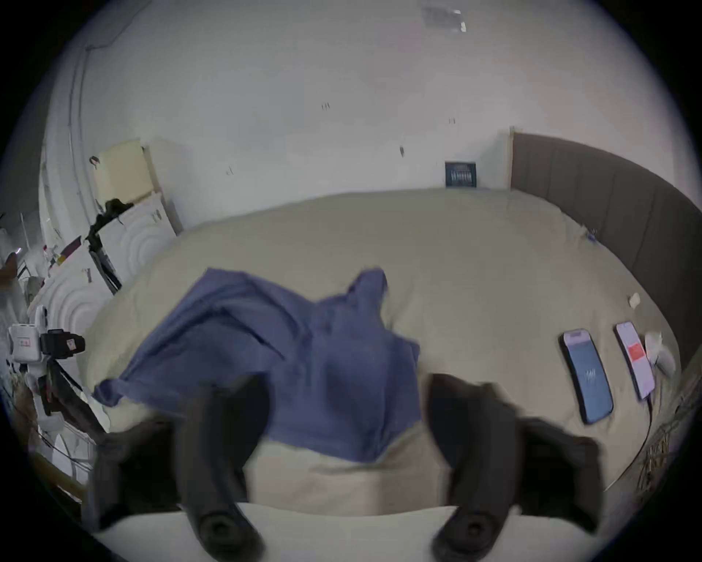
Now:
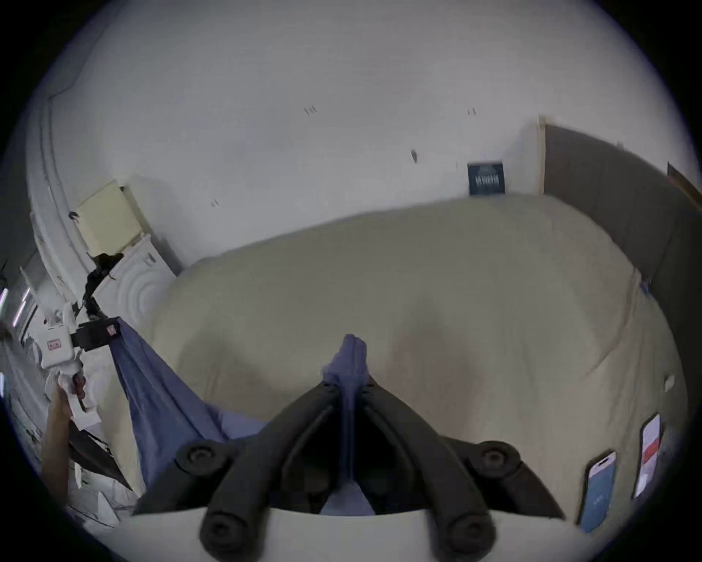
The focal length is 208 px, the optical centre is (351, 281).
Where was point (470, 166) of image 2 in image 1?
[447, 163]
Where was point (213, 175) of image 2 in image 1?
[234, 146]
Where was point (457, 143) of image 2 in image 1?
[438, 144]
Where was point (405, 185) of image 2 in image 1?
[392, 173]
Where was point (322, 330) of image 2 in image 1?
[316, 242]
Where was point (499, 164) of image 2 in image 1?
[473, 164]
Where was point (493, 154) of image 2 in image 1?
[468, 156]
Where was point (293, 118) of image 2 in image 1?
[310, 110]
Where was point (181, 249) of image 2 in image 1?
[186, 212]
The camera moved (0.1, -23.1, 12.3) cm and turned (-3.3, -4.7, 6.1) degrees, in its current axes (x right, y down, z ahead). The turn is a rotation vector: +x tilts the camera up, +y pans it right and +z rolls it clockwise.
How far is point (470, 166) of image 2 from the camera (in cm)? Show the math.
Same point in image 1: (447, 163)
Lens distortion: too large to triangulate
Depth ≈ 68.6 cm
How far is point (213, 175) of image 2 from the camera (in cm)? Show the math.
Same point in image 1: (234, 146)
Lens distortion: too large to triangulate
Depth ≈ 78.9 cm
